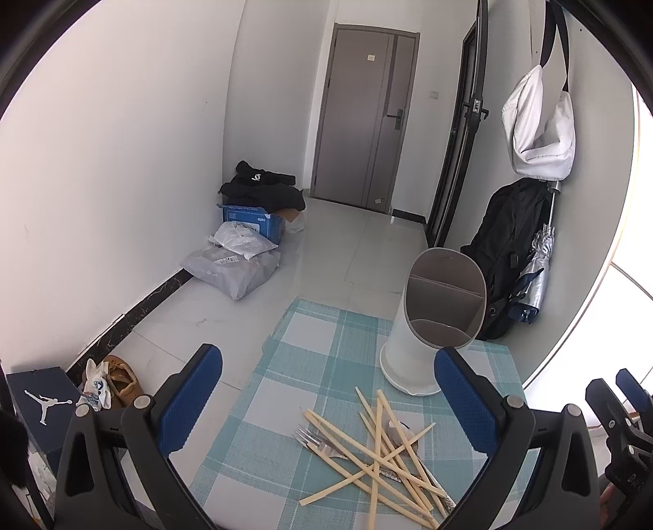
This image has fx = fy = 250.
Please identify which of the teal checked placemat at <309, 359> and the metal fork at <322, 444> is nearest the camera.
the metal fork
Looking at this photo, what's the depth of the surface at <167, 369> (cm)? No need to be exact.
approximately 71 cm
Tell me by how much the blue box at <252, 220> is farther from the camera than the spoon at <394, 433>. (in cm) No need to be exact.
approximately 105 cm
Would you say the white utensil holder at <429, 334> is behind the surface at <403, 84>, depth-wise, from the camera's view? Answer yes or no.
no
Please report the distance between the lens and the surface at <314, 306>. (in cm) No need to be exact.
approximately 46 cm
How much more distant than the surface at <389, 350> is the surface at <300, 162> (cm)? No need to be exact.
approximately 199 cm
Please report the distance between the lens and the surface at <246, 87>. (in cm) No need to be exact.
approximately 109 cm
